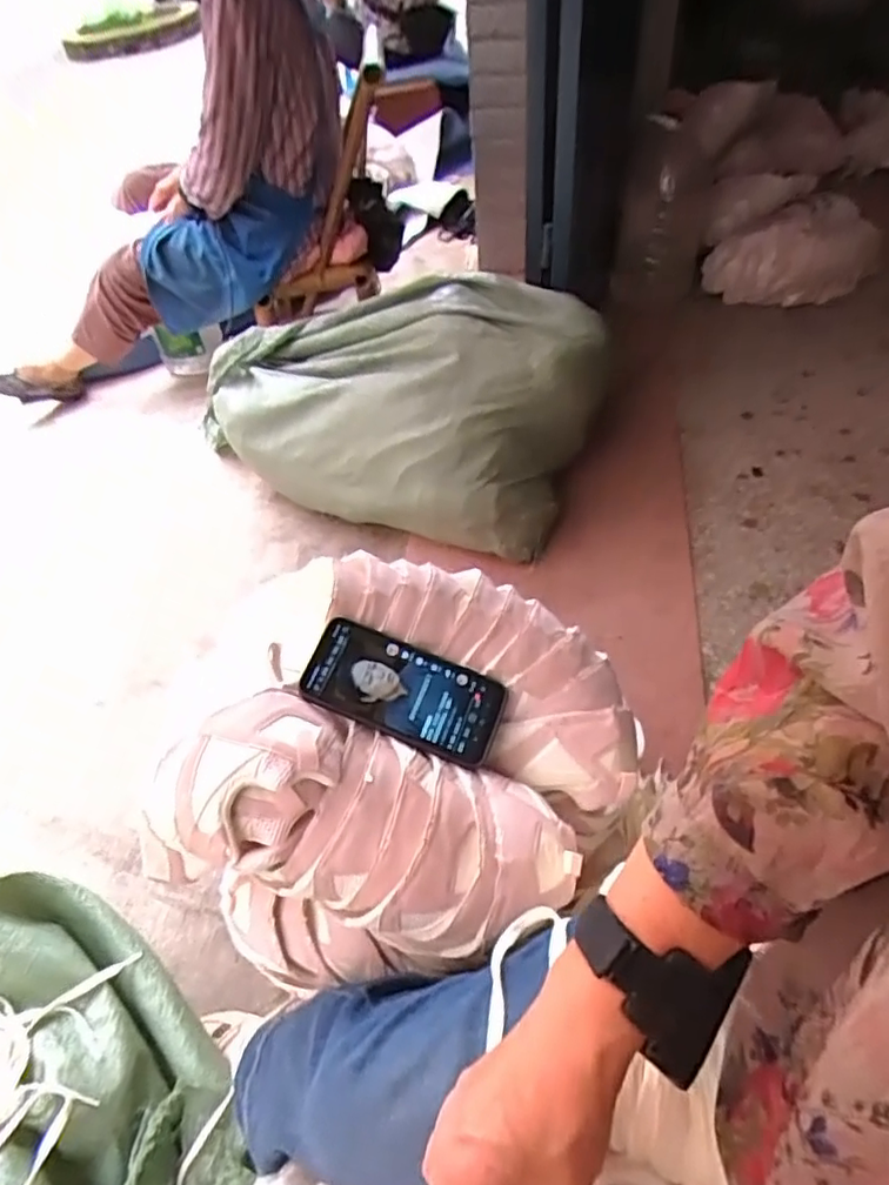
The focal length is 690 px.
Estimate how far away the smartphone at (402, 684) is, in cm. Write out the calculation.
Opposite edges: (312, 654), (497, 730)
Real size across the view ≈ 16.9 cm
Size in pixels = sqrt((497 - 312)^2 + (730 - 654)^2) = 200 px
Depth = focal length * real size / size in pixels = 690 * 16.9 / 200 = 58.3 cm
